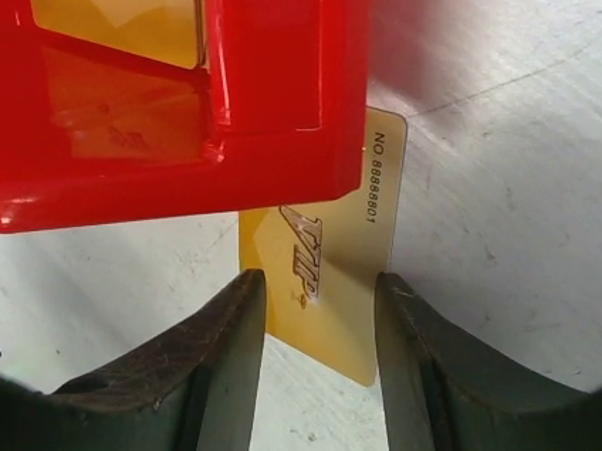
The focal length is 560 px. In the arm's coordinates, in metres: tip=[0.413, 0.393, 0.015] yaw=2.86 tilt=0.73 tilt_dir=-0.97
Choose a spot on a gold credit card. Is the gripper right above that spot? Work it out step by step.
Gold credit card: at (323, 253)
Where the gripper would land: (342, 265)
Gap right in the image ≈ -0.007 m
Gap up in the image ≈ 0.002 m
Image right, in the arm's axes = (cos(yaw), sin(yaw)) = (cos(2.86), sin(2.86)) = (-0.961, 0.278)
Image up, in the arm's axes = (-sin(yaw), cos(yaw)) = (-0.278, -0.961)
Move = gap right · image right + gap up · image up = -0.007 · (-0.961, 0.278) + 0.002 · (-0.278, -0.961) = (0.006, -0.004) m
Target = tip + move = (0.413, 0.393) + (0.006, -0.004) = (0.419, 0.389) m
Length of the move = √(0.006² + (-0.004)²) = 0.007 m
Lined up (within 0.02 m)? 0.007 < 0.02, so yes
